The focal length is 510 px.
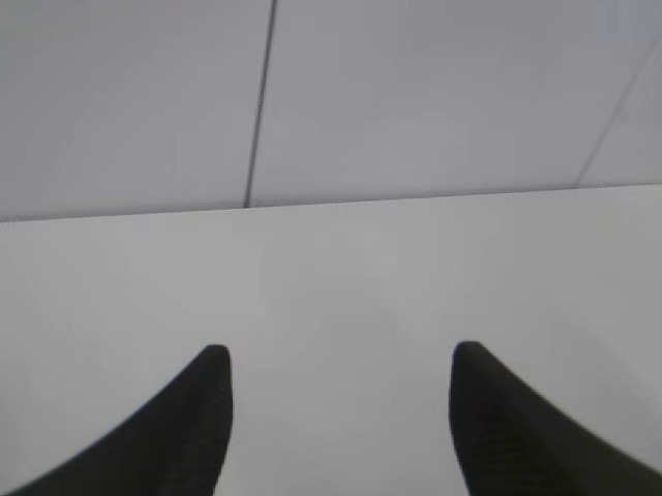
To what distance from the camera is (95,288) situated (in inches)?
13.89

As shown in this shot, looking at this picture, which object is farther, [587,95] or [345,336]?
[587,95]

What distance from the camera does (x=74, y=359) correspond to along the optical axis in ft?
1.006

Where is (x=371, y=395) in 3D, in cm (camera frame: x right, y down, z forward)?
(2.5, 10.2, 31.6)

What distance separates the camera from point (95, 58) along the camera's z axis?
0.359 metres

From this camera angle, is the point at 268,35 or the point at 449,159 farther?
the point at 449,159

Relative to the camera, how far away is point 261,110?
41.9 cm

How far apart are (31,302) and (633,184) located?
0.647m

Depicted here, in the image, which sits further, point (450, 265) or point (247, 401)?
point (450, 265)

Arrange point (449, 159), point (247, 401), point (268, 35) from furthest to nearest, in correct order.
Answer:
point (449, 159), point (268, 35), point (247, 401)

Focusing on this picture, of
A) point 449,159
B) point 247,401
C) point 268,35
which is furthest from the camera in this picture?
point 449,159

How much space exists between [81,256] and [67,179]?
0.227 feet

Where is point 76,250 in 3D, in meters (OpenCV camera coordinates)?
(-0.189, 0.014, 0.380)

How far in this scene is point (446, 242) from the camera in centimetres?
45.4

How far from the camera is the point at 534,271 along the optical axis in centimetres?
43.8

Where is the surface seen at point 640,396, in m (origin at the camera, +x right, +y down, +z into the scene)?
(0.206, 0.110, 0.342)

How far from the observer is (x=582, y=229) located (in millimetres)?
502

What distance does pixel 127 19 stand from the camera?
0.351 m

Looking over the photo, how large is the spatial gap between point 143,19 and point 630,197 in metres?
0.520

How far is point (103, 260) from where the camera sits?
0.376m

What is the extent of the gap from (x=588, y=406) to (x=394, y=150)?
26.4cm

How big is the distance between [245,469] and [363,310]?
0.141 meters

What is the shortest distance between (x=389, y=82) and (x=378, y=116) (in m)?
0.031
